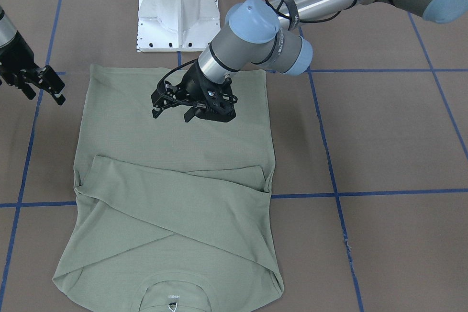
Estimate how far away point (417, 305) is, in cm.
75.4
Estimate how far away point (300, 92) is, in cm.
99.1
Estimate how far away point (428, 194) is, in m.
0.874
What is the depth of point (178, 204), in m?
0.821
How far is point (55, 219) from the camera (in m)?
0.800
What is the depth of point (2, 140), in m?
0.882
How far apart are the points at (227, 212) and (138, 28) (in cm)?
65.7
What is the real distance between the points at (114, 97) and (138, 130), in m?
0.131
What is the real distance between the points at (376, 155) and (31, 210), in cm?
91.7
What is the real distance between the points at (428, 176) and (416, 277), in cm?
27.5
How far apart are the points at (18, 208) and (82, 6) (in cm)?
68.5
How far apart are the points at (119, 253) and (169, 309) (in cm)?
16.7
